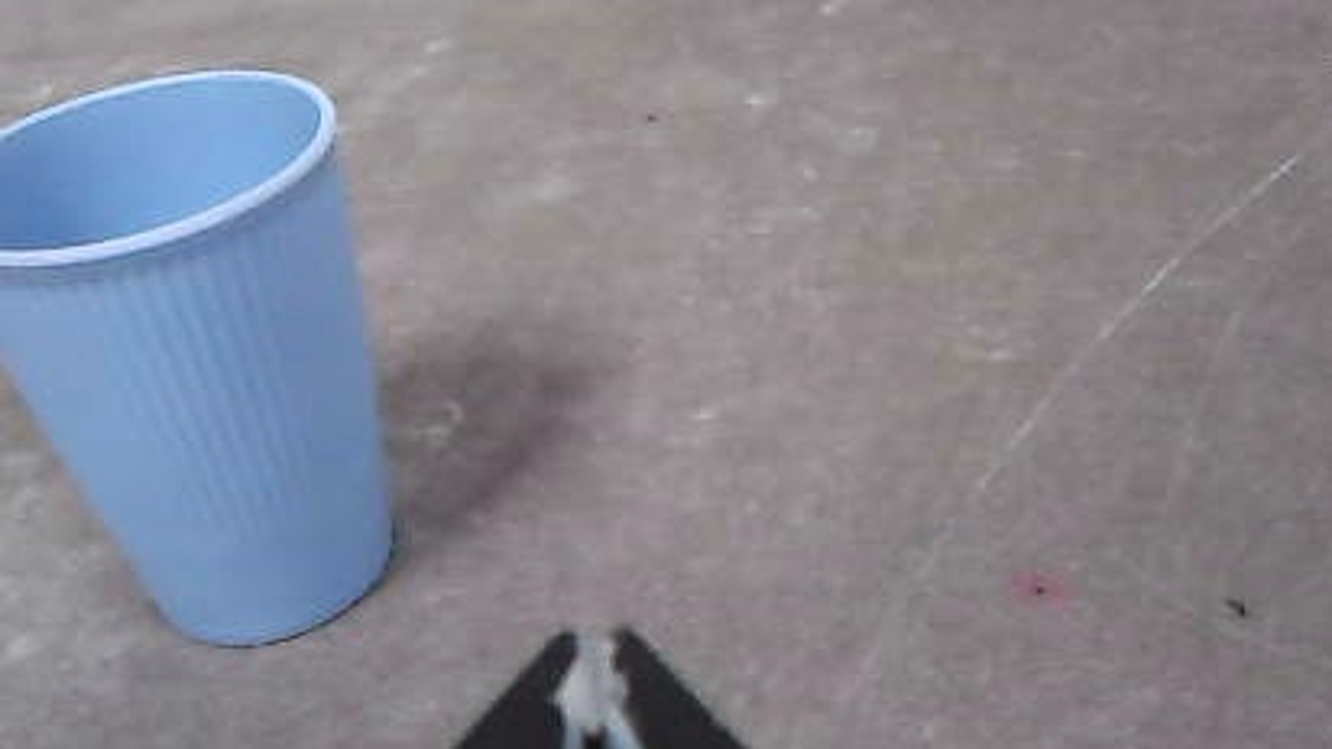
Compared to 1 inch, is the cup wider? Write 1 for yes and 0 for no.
1
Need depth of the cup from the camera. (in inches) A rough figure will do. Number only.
9
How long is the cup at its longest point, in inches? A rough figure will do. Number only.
5
